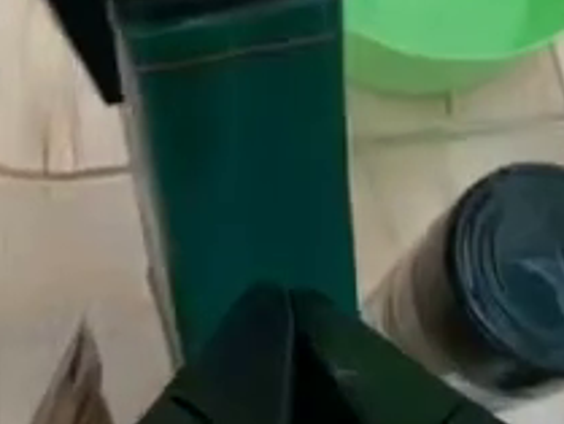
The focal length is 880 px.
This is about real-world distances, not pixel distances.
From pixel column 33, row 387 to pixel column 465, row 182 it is sixteen centimetres.
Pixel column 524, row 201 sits eighteen centimetres from the camera.
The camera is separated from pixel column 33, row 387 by twenty-six centimetres.
